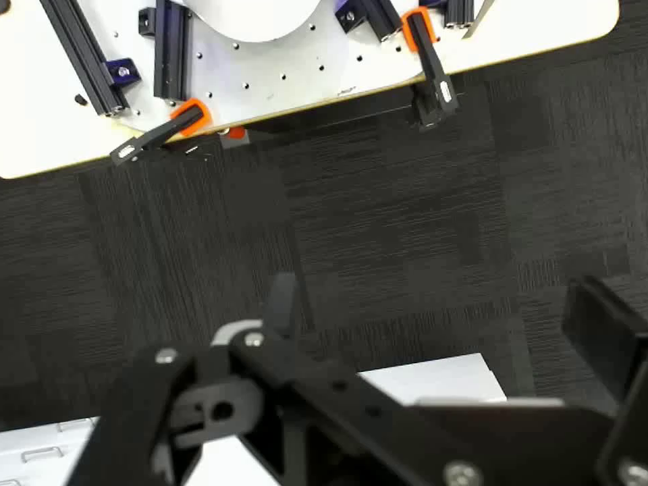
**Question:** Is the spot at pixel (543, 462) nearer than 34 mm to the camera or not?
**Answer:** no

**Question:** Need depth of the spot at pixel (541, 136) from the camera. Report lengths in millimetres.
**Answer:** 1432

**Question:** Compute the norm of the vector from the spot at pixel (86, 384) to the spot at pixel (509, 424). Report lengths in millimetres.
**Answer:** 1876

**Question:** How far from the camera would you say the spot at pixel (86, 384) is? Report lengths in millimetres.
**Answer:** 1708

